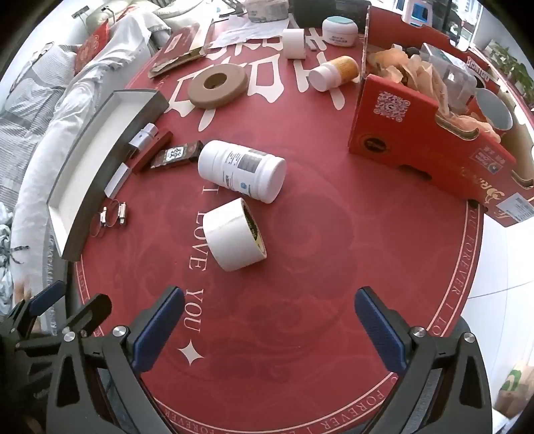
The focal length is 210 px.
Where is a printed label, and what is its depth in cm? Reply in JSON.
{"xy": [242, 170], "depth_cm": 15.2}
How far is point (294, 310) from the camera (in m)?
0.15
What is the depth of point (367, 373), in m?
0.13
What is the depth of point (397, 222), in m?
0.16
